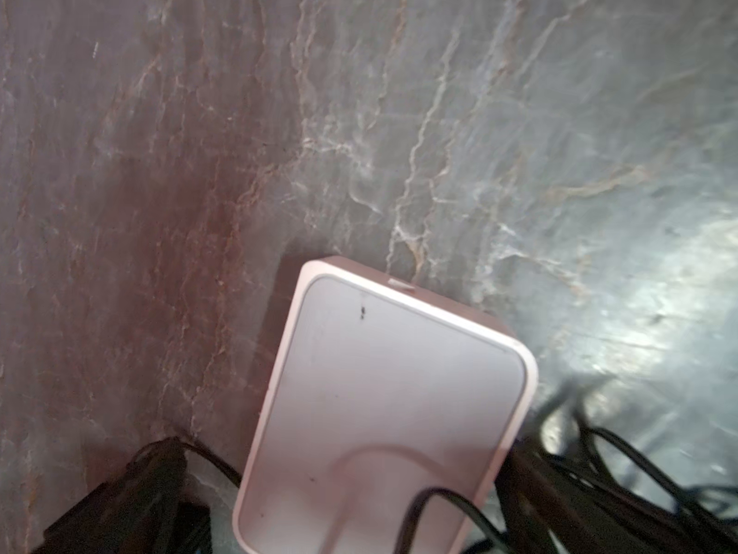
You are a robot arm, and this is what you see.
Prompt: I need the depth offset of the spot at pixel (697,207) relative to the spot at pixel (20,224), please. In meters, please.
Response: roughly -0.046 m

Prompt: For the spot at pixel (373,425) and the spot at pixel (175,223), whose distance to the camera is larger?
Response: the spot at pixel (175,223)

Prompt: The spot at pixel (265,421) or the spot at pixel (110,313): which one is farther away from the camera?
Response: the spot at pixel (110,313)

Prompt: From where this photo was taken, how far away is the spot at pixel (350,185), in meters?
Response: roughly 0.108 m

